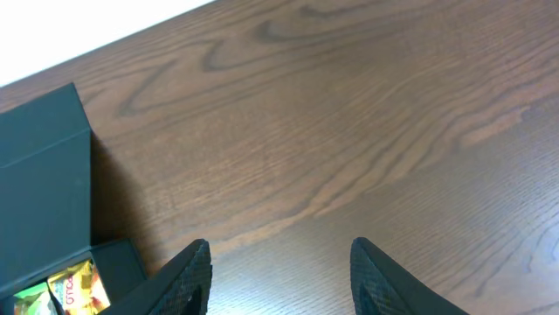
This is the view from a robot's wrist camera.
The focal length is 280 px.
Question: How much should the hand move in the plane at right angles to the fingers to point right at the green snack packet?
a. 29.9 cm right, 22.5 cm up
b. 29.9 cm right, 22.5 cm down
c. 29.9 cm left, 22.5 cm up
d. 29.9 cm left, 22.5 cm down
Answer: d

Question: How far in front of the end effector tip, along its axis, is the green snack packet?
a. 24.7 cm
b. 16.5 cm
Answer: b

